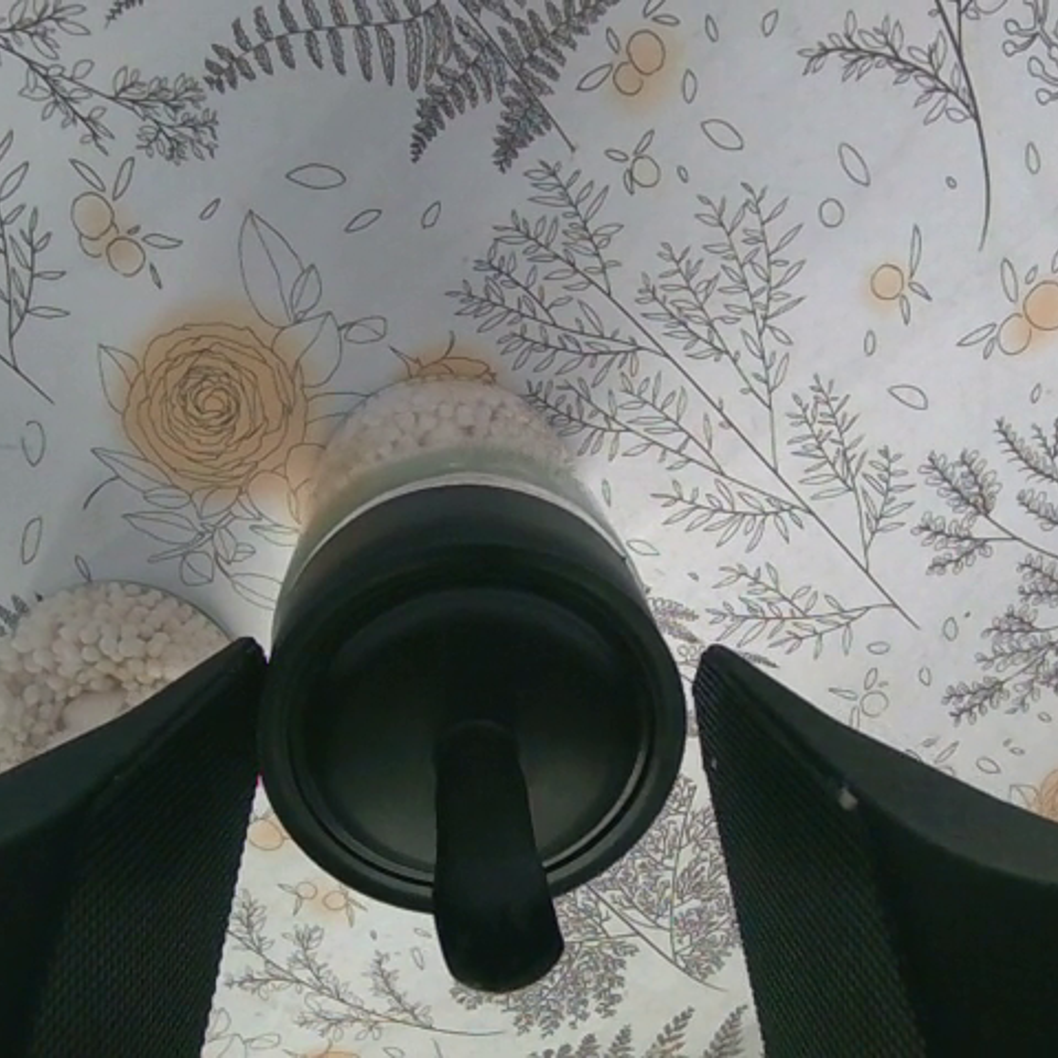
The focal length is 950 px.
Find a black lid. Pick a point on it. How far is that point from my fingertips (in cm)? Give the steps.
Where the fingertips would meet: pixel (484, 658), depth ≈ 14.9 cm
Black lid: pixel (463, 616), depth ≈ 12.5 cm
Forward = object depth - fingertip depth = 12.5 - 14.9 = -2.4 cm
Right of the fingertips ≈ -0.2 cm
Down from the fingertips ≈ -0.9 cm
Straight-line distance = √(forward² + right² + down²) = √((-2.4)² + (-0.2)² + (-0.9)²) = 2.6 cm
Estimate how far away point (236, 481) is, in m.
0.229
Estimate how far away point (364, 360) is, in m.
0.222
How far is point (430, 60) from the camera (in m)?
0.200
